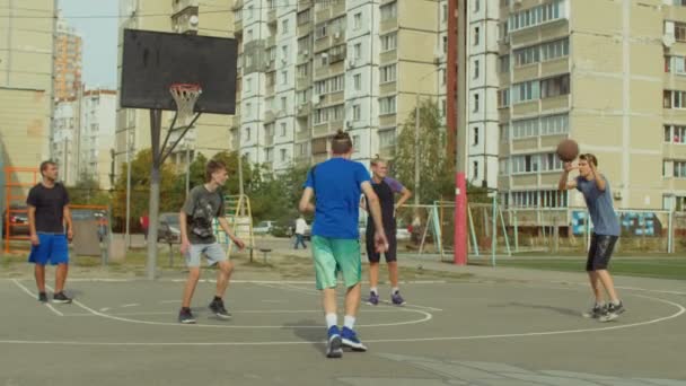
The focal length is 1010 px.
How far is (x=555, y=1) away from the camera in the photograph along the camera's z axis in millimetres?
68250

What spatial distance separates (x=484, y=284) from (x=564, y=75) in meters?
49.6

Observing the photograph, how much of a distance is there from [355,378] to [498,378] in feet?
3.61

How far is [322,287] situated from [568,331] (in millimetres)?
3521

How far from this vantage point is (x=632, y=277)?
77.6ft

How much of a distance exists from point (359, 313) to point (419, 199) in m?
52.5

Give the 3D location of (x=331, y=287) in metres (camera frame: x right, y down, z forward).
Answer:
(-0.11, 0.87, 9.35)

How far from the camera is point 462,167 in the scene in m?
27.8

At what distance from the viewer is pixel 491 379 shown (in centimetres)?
773

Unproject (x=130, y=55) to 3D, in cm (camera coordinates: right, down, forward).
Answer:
(-423, -272, 2016)

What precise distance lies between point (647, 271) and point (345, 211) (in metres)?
20.0

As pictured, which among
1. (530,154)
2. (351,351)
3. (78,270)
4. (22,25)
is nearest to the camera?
(351,351)

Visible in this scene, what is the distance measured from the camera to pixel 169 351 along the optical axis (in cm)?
908

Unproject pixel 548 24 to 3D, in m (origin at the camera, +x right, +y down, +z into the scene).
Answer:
(13.95, -11.43, 68.75)

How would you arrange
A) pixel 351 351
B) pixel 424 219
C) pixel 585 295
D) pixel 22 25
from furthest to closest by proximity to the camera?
1. pixel 22 25
2. pixel 424 219
3. pixel 585 295
4. pixel 351 351

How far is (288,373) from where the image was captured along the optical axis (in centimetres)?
789

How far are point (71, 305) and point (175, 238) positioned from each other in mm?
32290

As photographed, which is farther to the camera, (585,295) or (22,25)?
(22,25)

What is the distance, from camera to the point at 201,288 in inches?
711

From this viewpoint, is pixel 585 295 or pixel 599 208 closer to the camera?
pixel 599 208

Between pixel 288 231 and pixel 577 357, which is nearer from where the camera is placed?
pixel 577 357

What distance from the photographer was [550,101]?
68.9 metres

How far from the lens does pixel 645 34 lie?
69.8 metres
